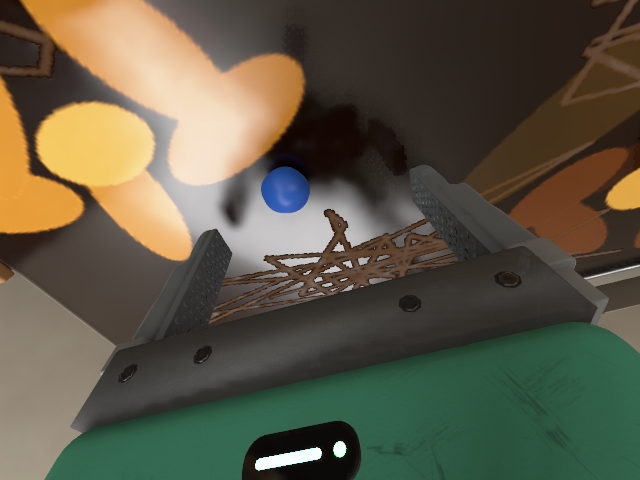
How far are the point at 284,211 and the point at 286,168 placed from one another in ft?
0.074

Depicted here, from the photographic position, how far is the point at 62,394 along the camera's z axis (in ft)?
2.609

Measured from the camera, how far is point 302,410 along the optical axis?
47 mm

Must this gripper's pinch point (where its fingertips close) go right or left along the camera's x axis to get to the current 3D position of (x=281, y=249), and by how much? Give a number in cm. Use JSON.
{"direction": "left", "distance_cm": 2.3}

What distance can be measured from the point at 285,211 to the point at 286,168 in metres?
0.023

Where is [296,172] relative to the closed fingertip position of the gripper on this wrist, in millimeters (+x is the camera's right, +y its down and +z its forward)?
(-9, -21, -10)

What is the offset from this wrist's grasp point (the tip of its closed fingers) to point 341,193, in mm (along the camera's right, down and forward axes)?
(17, -14, 12)

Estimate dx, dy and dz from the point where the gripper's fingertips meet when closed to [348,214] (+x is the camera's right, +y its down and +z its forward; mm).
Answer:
(22, -2, 21)

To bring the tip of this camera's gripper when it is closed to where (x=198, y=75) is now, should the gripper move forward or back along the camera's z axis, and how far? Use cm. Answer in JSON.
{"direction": "back", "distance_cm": 2.8}

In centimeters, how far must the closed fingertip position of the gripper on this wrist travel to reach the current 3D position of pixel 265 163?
4.0

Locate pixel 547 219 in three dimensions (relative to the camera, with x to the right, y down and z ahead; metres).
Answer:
(0.160, -0.014, 0.186)

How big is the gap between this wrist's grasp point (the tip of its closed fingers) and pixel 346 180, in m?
0.029

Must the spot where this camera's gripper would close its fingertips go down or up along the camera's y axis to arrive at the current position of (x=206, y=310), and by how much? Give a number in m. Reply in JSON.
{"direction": "down", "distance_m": 0.047}

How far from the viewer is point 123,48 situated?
0.117 meters

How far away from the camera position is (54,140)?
0.445 feet

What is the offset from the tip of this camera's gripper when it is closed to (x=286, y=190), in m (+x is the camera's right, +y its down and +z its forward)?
(-0.014, -0.010, -0.017)

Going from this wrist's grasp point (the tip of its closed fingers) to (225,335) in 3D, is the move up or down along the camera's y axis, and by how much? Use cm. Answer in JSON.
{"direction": "down", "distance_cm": 3.9}

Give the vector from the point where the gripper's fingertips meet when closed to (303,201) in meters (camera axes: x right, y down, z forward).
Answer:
(-0.005, -0.006, -0.009)

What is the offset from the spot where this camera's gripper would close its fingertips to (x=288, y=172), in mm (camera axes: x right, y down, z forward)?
(-13, -20, -14)

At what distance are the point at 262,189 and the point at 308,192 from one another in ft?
0.081
